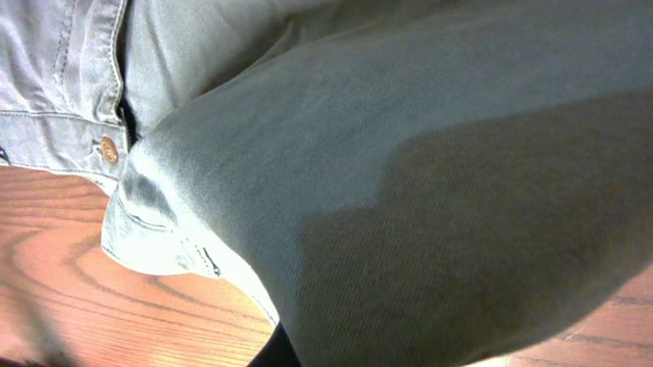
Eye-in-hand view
Question: Which one is closer to the lens, the small coppery button at (107,150) or the spot at (312,43), in this image?
Answer: the spot at (312,43)

Question: Depth reading at the spot at (178,284)?
Answer: ~23.8 cm

Question: Estimate, in the real 3D scene, the distance from the small coppery button at (107,150) to the spot at (236,320).
Answer: ~13.8 cm

